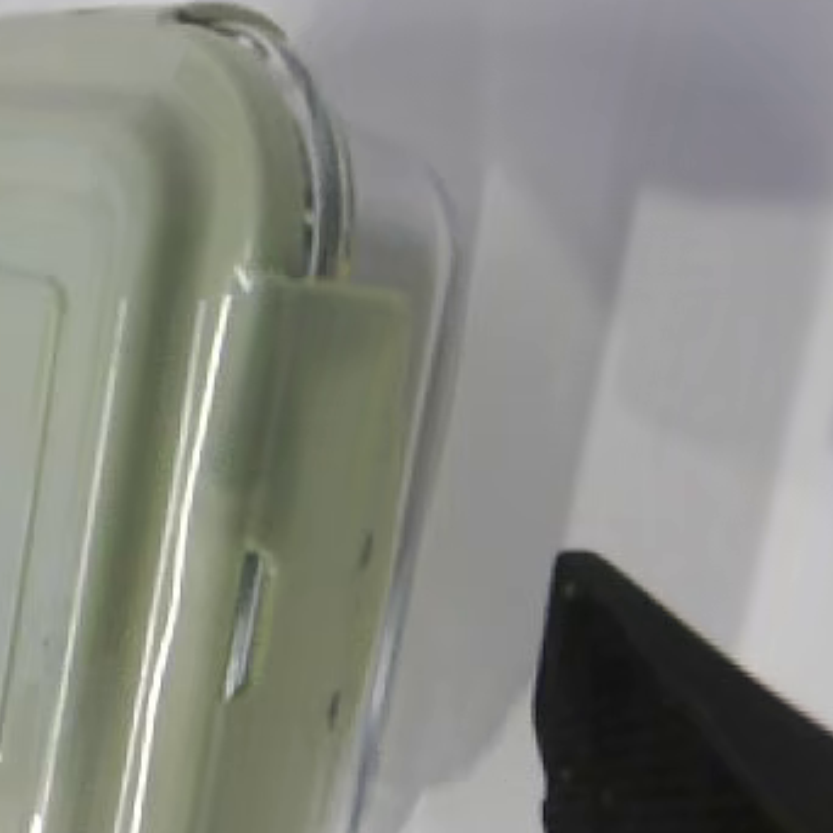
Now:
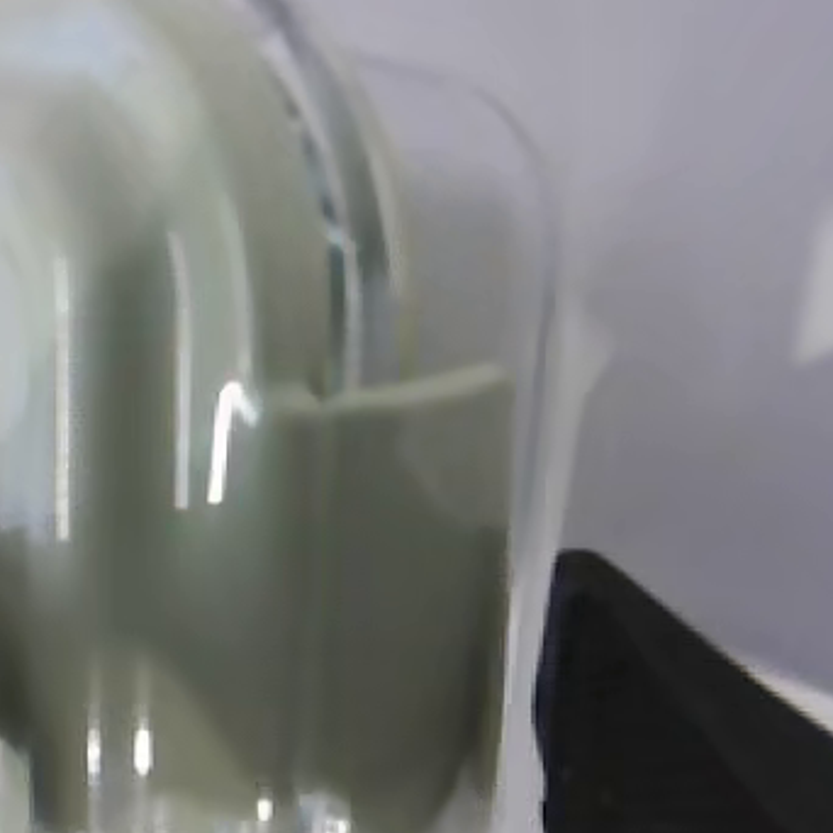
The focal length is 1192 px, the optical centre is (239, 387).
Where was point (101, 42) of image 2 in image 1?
[182, 69]
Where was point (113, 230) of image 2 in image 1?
[175, 177]
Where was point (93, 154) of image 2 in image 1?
[169, 133]
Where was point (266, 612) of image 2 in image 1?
[241, 420]
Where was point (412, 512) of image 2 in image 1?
[340, 374]
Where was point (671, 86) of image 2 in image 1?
[540, 172]
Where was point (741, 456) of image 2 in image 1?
[570, 419]
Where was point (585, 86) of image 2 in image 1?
[487, 171]
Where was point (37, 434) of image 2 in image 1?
[103, 316]
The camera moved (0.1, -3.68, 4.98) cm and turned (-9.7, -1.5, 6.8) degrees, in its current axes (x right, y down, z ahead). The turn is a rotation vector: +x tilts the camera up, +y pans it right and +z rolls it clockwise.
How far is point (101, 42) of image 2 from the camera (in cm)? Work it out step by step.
Same point in image 1: (182, 69)
Lens distortion: small
With the camera's turn undone = (182, 69) rotated by (9.7, 1.5, -6.8) degrees = (159, -151)
Disparity in y = -151 - 42 = -193 px
Pixels from centre = -151 - 387 = -538 px
Depth = (focal length · move down - pixels from centre · move ahead) / disparity = (1192 · (-3.68) - (-538) · 4.98) / (-193) = (-4386.56 - (-2679.24)) / (-193) = -1707.32 / (-193) = 8.8 cm
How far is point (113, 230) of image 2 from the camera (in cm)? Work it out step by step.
Same point in image 1: (175, 177)
Lens distortion: small
With the camera's turn undone = (175, 177) rotated by (9.7, 1.5, -6.8) degrees = (166, -31)
Disparity in y = -31 - 230 = -261 px
Pixels from centre = -31 - 387 = -418 px
Depth = (focal length · move down - pixels from centre · move ahead) / disparity = (1192 · (-3.68) - (-418) · 4.98) / (-261) = (-4386.56 - (-2081.64)) / (-261) = -2304.92 / (-261) = 8.8 cm
